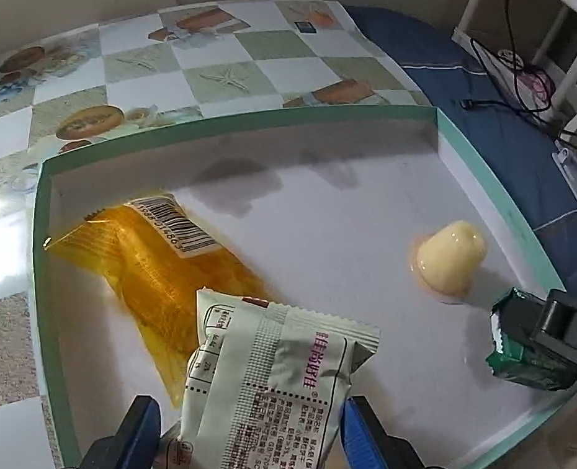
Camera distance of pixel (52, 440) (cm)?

13.2 centimeters.

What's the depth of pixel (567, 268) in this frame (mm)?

261 millimeters.

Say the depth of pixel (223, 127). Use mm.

231 millimeters.

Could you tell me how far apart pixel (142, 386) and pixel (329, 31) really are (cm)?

39.7 centimeters.

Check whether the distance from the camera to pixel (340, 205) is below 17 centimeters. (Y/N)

N.

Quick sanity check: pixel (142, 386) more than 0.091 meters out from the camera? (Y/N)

Y.

